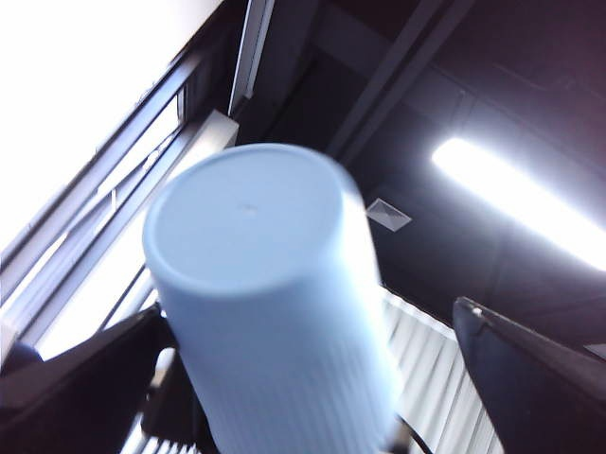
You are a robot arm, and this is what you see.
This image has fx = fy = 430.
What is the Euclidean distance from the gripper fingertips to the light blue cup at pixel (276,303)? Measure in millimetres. 36
